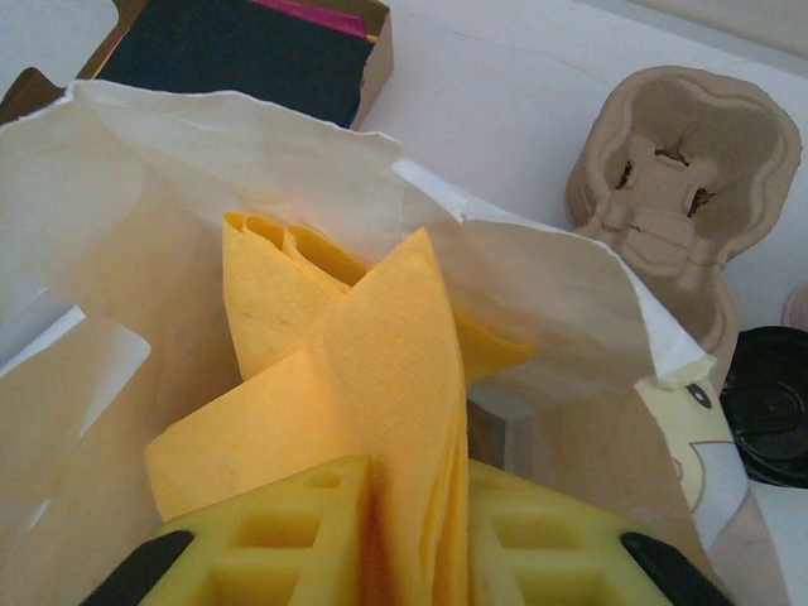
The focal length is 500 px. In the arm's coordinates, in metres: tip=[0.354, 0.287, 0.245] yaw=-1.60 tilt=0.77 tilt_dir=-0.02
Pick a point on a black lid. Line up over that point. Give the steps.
Black lid: at (770, 404)
Where the gripper would land: (408, 480)
Offset right in the image: about 0.214 m
Offset up in the image: about 0.037 m
Image right, in the arm's axes = (cos(yaw), sin(yaw)) = (cos(-1.60), sin(-1.60)) = (-0.029, -1.000)
Image up, in the arm's axes = (-sin(yaw), cos(yaw)) = (1.000, -0.029)
Move = offset right * image right + offset up * image up = 0.214 * (-0.029, -1.000) + 0.037 * (1.000, -0.029) = (0.031, -0.215) m
Target = tip + move = (0.354, 0.287) + (0.031, -0.215) = (0.385, 0.072) m
Length of the move = sqrt(0.031^2 + (-0.215)^2) = 0.217 m
Lined up to begin with (within 0.02 m)? 0.217 >= 0.02, so no
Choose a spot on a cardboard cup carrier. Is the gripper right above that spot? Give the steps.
Cardboard cup carrier: at (682, 190)
Where the gripper would land: (408, 480)
Offset right in the image: about 0.170 m
Offset up in the image: about 0.166 m
Image right, in the arm's axes = (cos(yaw), sin(yaw)) = (cos(-1.60), sin(-1.60)) = (-0.029, -1.000)
Image up, in the arm's axes = (-sin(yaw), cos(yaw)) = (1.000, -0.029)
Move = offset right * image right + offset up * image up = 0.170 * (-0.029, -1.000) + 0.166 * (1.000, -0.029) = (0.161, -0.175) m
Target = tip + move = (0.354, 0.287) + (0.161, -0.175) = (0.515, 0.112) m
Length of the move = sqrt(0.161^2 + (-0.175)^2) = 0.238 m
Lined up (within 0.02 m)? 0.238 >= 0.02, so no
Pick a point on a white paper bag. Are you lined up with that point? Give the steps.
White paper bag: at (191, 152)
Where the gripper would land: (408, 480)
Offset right in the image: about -0.041 m
Offset up in the image: about 0.058 m
Image right, in the arm's axes = (cos(yaw), sin(yaw)) = (cos(-1.60), sin(-1.60)) = (-0.029, -1.000)
Image up, in the arm's axes = (-sin(yaw), cos(yaw)) = (1.000, -0.029)
Move = offset right * image right + offset up * image up = -0.041 * (-0.029, -1.000) + 0.058 * (1.000, -0.029) = (0.059, 0.039) m
Target = tip + move = (0.354, 0.287) + (0.059, 0.039) = (0.413, 0.326) m
Length of the move = sqrt(0.059^2 + 0.039^2) = 0.071 m
Lined up (within 0.02 m)? 0.071 >= 0.02, so no
